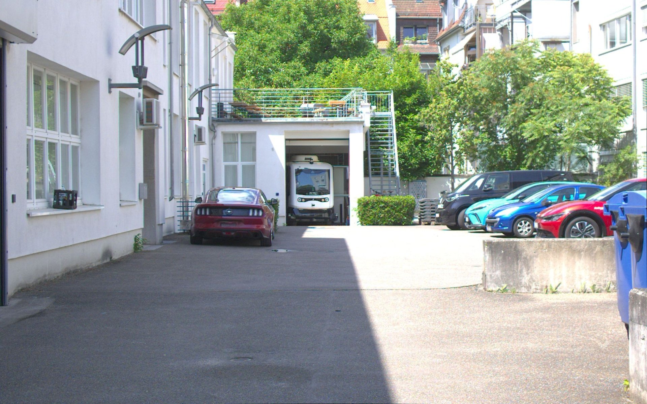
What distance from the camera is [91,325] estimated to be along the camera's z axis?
12.2 meters

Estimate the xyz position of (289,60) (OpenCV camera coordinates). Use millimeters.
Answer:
(-2076, -8838, 74845)

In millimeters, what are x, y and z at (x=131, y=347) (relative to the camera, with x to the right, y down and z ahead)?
(-1742, 1364, 10592)

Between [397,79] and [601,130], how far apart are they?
1124 centimetres

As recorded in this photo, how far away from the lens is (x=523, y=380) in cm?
828

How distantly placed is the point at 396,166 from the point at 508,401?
41.3 m

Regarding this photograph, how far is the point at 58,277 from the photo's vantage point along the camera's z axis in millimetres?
16452

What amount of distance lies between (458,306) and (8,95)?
5.95 m

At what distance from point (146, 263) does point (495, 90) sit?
31.8 m

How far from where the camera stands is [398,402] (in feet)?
25.2

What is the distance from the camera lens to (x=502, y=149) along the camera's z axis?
50465mm

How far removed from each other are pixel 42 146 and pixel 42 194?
67cm

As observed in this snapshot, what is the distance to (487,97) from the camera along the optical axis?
1948 inches

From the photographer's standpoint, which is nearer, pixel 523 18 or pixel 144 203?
pixel 144 203

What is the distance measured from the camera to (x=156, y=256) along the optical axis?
2218cm

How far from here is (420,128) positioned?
5417cm

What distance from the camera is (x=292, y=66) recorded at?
70850 mm

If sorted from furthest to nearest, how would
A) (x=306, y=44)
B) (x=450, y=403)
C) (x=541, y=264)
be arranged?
(x=306, y=44)
(x=541, y=264)
(x=450, y=403)

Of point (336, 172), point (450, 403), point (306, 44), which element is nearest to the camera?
point (450, 403)

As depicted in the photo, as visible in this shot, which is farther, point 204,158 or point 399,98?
point 399,98

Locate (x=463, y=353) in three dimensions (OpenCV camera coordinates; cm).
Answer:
(121, 132, 986)

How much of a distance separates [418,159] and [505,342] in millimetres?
43438

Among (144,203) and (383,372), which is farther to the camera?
(144,203)
